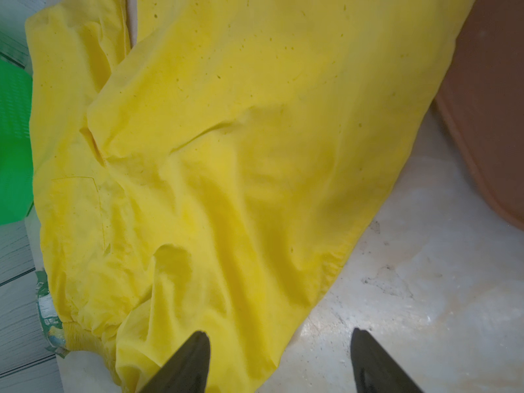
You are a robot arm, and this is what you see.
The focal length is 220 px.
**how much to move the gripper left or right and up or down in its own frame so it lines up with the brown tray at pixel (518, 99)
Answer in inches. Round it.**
4 inches right, 3 inches up

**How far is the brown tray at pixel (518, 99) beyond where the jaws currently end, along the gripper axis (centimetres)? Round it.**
about 5 centimetres

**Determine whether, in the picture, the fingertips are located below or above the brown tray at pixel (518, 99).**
below

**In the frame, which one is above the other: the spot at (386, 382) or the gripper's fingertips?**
the gripper's fingertips

